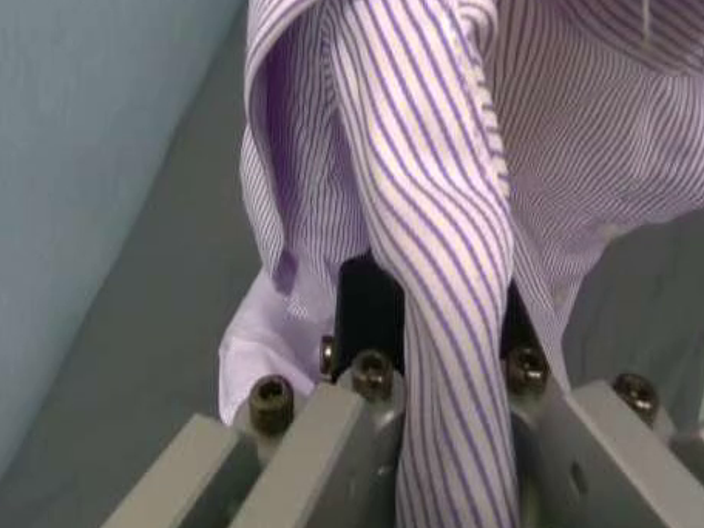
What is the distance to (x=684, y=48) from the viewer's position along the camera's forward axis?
129 mm

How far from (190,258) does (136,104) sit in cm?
14.4

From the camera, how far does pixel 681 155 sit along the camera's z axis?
0.144 meters

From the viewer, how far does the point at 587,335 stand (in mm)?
431

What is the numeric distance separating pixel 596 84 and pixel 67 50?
1.551 ft

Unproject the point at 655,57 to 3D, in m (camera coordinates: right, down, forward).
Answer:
(0.083, -0.042, 0.133)

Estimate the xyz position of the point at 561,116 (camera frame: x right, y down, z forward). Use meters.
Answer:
(0.063, -0.033, 0.148)

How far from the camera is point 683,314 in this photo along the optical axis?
1.398 ft

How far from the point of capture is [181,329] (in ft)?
1.610

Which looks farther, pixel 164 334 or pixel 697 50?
pixel 164 334

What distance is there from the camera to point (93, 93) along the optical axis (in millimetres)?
494

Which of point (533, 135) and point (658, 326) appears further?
point (658, 326)

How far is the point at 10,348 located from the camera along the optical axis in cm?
45.7

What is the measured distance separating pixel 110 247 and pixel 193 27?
224 mm

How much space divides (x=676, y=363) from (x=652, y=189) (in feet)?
1.062

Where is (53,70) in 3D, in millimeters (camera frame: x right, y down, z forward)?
(-269, -131, 453)

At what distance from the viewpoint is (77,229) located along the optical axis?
19.76 inches

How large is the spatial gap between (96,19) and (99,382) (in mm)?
262

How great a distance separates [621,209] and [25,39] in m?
0.470

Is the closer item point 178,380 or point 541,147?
point 541,147

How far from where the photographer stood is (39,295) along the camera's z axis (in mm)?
475
